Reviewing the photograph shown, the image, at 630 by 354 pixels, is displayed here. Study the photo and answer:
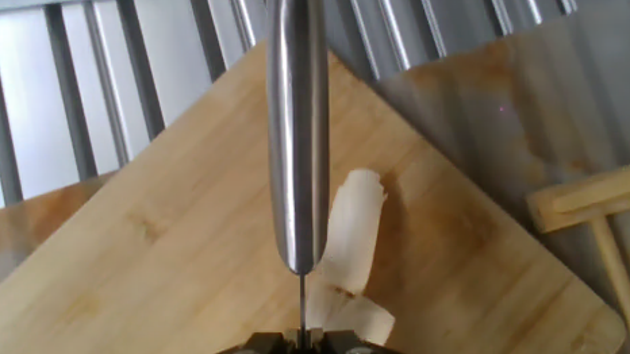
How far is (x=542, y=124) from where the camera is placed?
13.21 inches

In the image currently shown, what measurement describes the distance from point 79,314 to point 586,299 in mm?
246

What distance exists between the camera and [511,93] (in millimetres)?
338

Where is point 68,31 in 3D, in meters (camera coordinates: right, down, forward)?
(-0.137, -0.081, 0.340)

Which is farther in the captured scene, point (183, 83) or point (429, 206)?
point (183, 83)

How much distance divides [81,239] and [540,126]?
0.810 ft

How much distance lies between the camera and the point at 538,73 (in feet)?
1.119

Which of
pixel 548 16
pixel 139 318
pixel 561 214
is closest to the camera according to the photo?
pixel 139 318

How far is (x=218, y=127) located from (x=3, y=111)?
0.397ft

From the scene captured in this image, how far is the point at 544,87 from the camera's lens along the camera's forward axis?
0.340 meters

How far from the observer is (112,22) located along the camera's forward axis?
34.1 centimetres

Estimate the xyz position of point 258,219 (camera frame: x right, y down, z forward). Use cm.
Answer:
(-2.8, 2.1, 30.3)

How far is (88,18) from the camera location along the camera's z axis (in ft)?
1.121

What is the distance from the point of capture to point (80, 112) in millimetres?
332

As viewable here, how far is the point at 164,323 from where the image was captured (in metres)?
0.293

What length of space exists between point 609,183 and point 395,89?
0.397 ft

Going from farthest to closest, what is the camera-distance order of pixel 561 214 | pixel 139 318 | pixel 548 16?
1. pixel 548 16
2. pixel 561 214
3. pixel 139 318

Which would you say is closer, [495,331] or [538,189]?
[495,331]

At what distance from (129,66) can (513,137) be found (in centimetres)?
21.4

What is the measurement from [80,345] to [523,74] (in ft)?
0.885

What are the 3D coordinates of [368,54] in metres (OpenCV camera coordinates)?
(0.030, -0.069, 0.342)

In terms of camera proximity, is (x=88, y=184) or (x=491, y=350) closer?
(x=491, y=350)

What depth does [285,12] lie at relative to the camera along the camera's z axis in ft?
0.497
